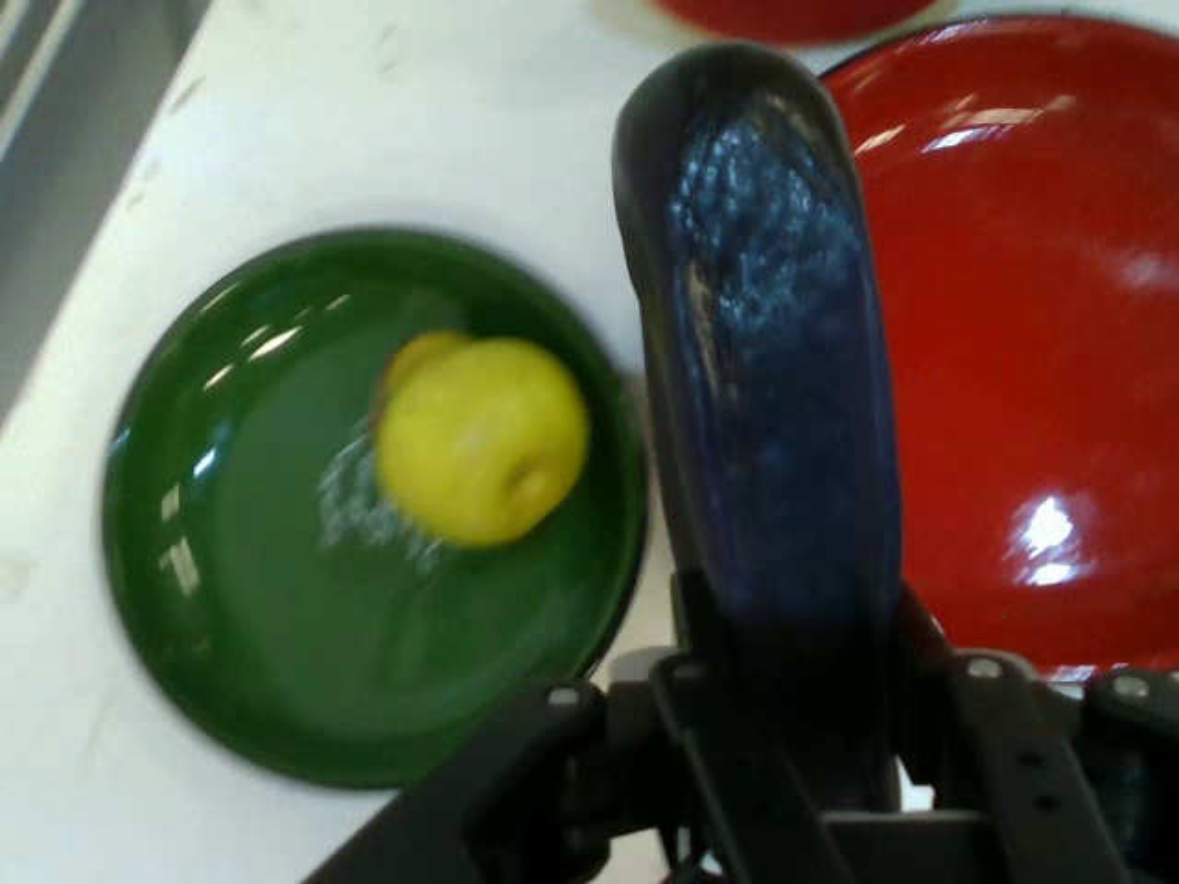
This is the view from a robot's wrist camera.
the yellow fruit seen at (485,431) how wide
Looks like 7.1 cm.
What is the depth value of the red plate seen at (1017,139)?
The depth is 42.5 cm.
